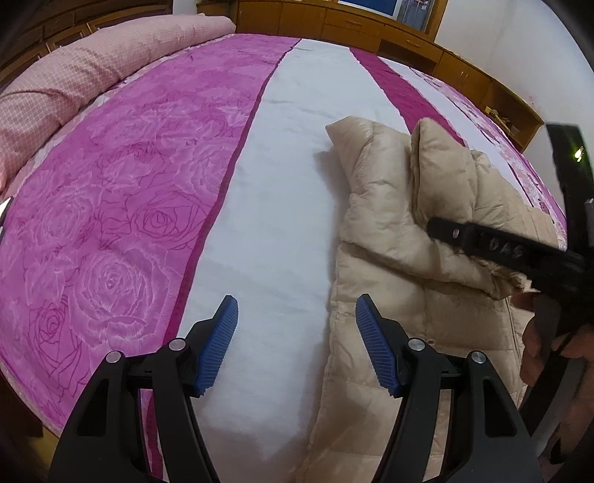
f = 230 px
(1) checking depth order, the spot at 158,130 or the spot at 342,84 nearer the camera? Return JSON.
Solution: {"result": "spot at 158,130"}
(2) Is the spot at 257,160 more in the foreground than the spot at 237,355? Return JSON.
Solution: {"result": false}
(3) Can you estimate how far the spot at 320,289 is from the spot at 257,160 in centimetres? Round it. Return JSON.
Solution: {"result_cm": 16}
(4) Find the depth of the spot at 320,289. Use centimetres. Round it. Return JSON.
Solution: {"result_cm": 17}
(5) How far back from the lens is the spot at 105,217 in centimetres? Round it. Return JSON.
Solution: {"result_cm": 18}
